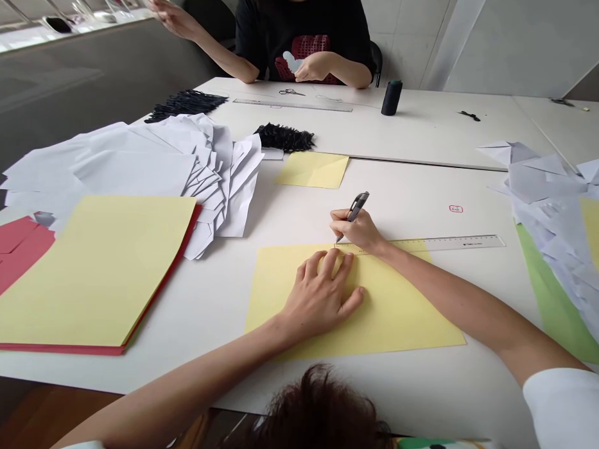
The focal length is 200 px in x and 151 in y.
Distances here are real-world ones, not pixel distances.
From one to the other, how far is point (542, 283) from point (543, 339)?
160 millimetres

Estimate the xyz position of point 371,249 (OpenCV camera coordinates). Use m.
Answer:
(0.110, 0.051, 0.294)

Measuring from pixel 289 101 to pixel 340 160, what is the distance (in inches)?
17.35

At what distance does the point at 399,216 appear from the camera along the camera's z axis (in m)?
0.373

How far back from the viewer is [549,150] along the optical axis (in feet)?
1.332

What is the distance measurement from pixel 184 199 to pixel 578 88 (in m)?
1.311

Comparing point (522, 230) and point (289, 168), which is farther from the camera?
point (289, 168)

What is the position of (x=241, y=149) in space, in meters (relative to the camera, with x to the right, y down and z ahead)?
(-0.114, -0.209, 0.469)

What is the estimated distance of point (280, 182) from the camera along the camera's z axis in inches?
18.70

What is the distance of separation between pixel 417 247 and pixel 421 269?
0.268 ft

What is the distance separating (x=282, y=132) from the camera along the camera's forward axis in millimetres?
562

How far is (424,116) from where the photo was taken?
1.928 feet

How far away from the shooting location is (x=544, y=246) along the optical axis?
0.278m

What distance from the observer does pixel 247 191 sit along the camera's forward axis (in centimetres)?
43.5

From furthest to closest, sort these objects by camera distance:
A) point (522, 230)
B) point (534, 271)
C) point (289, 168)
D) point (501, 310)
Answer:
point (289, 168)
point (522, 230)
point (534, 271)
point (501, 310)

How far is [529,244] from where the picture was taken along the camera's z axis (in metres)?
0.289

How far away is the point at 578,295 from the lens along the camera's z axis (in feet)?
0.724

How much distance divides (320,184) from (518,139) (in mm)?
590

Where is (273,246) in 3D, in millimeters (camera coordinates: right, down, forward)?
(-42, 53, 381)

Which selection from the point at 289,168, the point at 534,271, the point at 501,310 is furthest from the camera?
the point at 289,168

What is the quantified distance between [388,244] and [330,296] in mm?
131

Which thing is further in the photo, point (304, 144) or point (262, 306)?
point (304, 144)

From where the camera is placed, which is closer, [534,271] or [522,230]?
[534,271]
